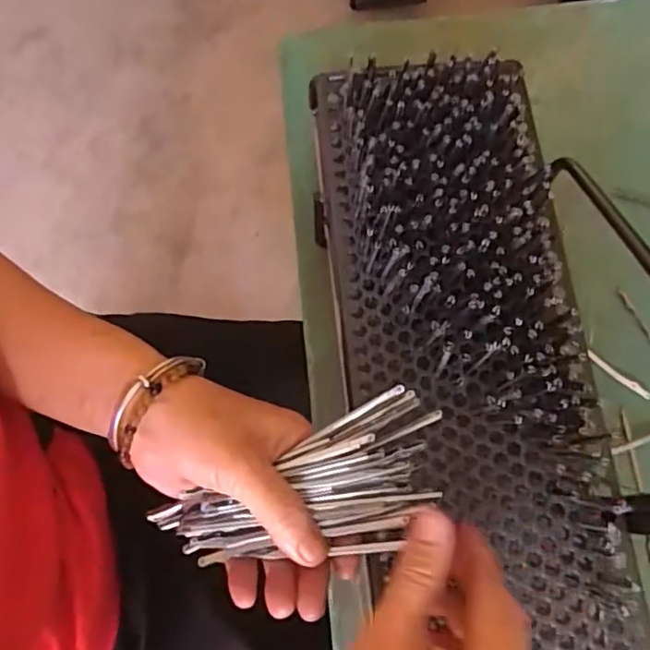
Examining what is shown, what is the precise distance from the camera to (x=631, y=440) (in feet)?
1.42

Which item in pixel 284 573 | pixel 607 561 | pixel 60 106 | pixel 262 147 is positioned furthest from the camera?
pixel 60 106

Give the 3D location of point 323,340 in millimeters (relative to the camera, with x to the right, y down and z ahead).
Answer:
(-1, 11, 446)

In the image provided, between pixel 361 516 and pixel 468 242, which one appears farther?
pixel 468 242

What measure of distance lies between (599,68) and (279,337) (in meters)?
0.36

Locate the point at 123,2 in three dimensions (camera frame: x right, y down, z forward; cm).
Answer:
(-43.0, -68.8, 130.5)

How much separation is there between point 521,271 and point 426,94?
0.13m

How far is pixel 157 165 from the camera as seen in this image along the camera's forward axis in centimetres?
122.0

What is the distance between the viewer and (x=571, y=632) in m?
0.32

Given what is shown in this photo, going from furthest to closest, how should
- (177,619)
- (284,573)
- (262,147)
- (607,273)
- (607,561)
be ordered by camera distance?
(262,147) > (607,273) > (177,619) > (607,561) > (284,573)

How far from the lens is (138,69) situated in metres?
1.25

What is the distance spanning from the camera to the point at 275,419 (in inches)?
12.36

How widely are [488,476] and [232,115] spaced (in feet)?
3.30

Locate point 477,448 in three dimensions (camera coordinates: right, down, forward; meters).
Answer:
(0.086, 0.070, 0.346)

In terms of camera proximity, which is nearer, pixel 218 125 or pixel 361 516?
pixel 361 516

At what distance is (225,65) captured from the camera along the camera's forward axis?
118.7 centimetres

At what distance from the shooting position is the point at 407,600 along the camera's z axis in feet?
0.84

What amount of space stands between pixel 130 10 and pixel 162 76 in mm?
186

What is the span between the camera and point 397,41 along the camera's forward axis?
52.5 cm

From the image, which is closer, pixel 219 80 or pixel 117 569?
pixel 117 569

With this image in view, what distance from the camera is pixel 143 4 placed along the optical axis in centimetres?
126.8

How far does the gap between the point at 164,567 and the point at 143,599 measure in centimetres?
2.5

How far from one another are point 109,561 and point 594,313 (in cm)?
40.2
